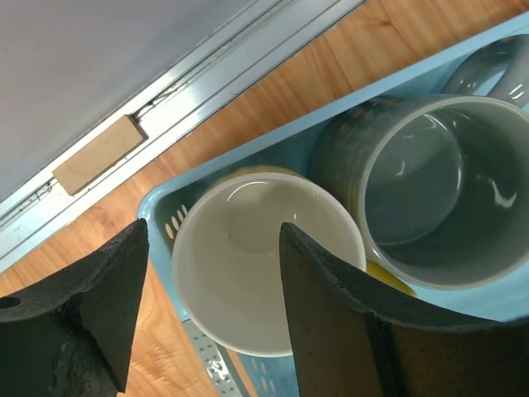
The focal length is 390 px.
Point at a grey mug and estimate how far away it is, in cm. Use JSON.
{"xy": [435, 163], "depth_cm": 25.0}
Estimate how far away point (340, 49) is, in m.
0.251
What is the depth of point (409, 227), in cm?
25.6
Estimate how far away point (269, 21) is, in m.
0.265
